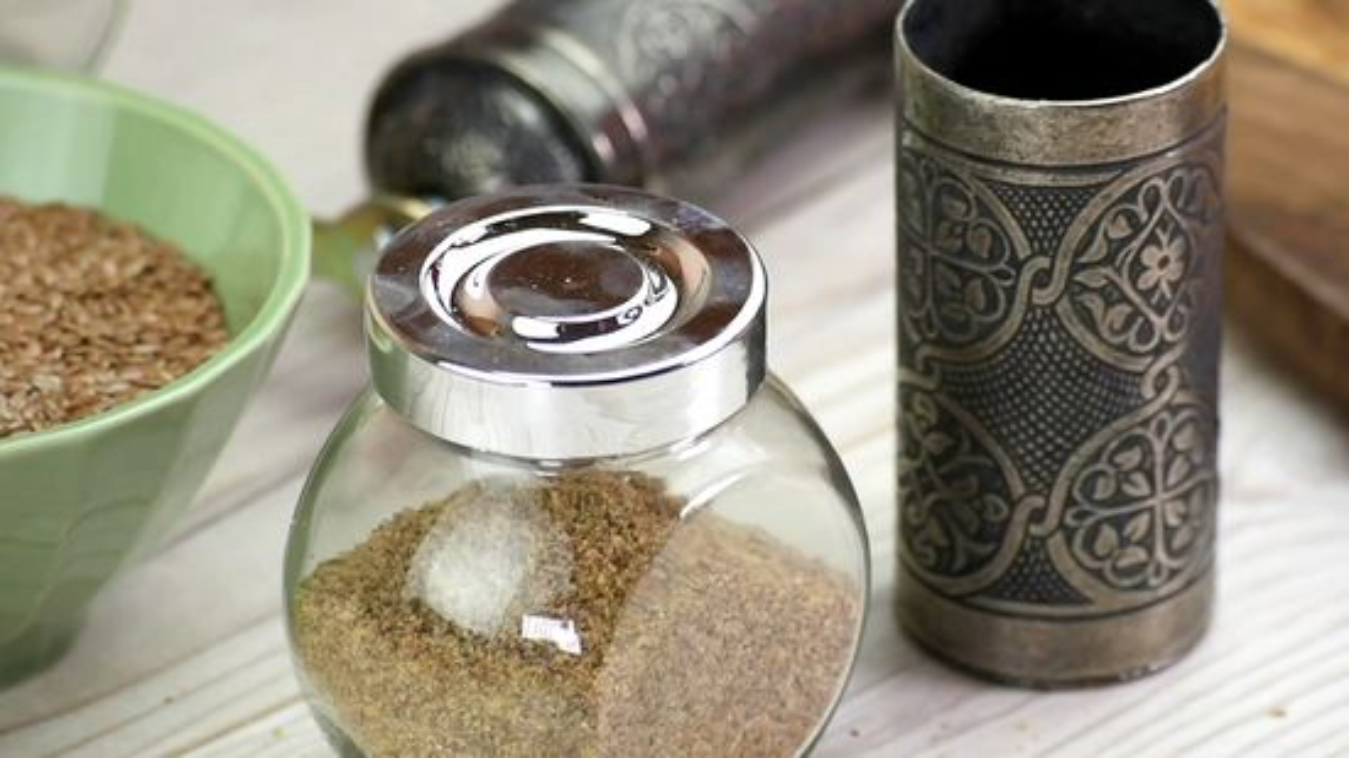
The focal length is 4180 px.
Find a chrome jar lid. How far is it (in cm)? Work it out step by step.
Position in the image: (567, 325)
Edge pixels: (366, 325), (764, 320)
Size in pixels = sqrt((764 - 366)^2 + (325 - 320)^2) = 398 px
Real size: about 4.8 cm
Depth = focal length * real size / size in pixels = 4180 * 4.8 / 398 = 50.4 cm
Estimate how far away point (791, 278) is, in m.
0.67
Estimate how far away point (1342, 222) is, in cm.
64.0
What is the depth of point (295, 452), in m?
0.63
